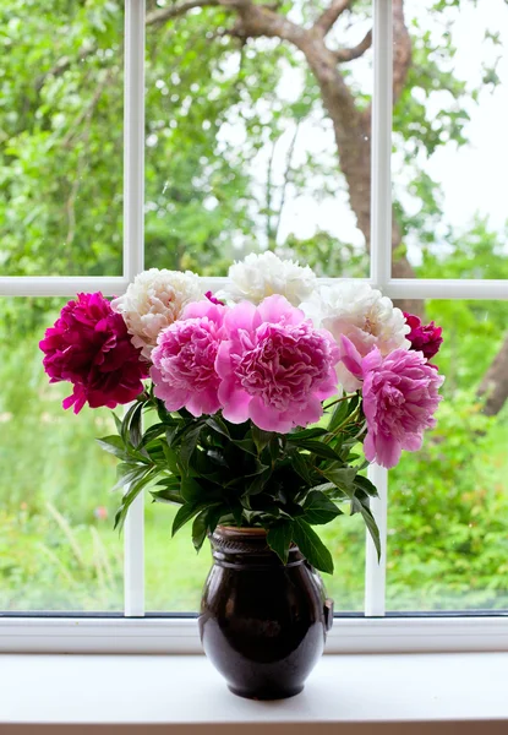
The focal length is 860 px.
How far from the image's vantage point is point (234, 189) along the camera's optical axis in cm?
171

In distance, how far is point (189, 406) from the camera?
1.11m

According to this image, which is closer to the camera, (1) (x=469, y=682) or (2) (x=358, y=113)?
(1) (x=469, y=682)

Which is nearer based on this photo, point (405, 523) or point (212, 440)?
point (212, 440)

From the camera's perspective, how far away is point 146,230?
5.61ft

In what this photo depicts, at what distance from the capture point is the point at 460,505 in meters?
1.74

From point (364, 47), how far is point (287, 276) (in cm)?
73

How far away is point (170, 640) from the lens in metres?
1.54

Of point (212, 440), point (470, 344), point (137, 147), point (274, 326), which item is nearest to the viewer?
point (274, 326)

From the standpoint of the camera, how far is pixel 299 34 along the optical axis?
1691 mm

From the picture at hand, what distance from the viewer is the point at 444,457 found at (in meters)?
1.77

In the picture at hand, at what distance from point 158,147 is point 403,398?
35.1 inches

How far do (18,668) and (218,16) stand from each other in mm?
1262

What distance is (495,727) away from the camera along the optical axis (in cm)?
127

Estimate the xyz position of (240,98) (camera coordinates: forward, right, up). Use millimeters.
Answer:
(1715, -27, 533)

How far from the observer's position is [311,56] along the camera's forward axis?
1.69 metres

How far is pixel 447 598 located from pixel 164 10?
1.27m

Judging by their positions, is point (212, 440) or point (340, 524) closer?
point (212, 440)

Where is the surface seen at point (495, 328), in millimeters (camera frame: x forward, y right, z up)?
(1812, 505, 81)

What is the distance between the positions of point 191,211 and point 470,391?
2.25 ft

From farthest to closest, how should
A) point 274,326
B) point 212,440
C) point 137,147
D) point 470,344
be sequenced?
point 470,344
point 137,147
point 212,440
point 274,326

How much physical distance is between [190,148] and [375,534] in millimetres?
892

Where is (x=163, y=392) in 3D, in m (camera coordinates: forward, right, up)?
(1.11, -0.12, -0.03)
